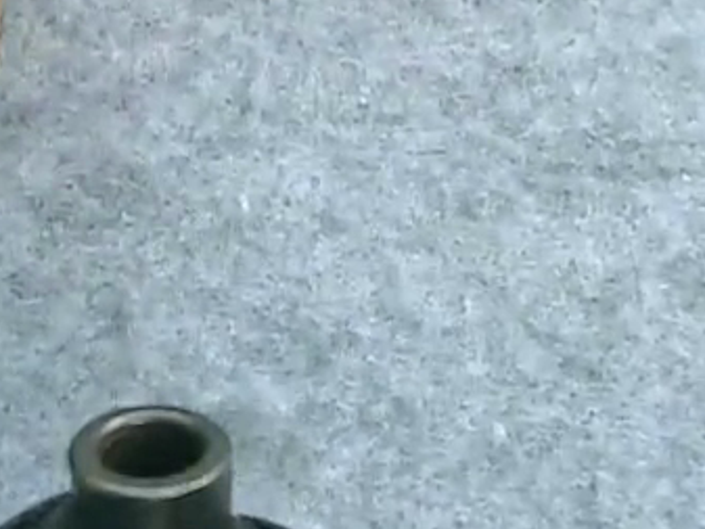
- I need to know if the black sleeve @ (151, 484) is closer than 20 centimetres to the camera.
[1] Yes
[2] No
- [1] Yes
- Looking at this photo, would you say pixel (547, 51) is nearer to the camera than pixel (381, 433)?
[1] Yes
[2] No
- [2] No
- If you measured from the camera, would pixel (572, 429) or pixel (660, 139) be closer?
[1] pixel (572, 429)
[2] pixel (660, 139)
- [1] pixel (572, 429)
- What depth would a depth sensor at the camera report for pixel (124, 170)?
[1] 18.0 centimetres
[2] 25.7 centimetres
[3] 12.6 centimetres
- [1] 18.0 centimetres
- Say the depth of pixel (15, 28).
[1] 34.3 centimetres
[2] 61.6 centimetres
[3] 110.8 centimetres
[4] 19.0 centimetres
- [4] 19.0 centimetres
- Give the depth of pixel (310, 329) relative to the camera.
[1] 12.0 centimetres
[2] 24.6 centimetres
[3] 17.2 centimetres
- [3] 17.2 centimetres
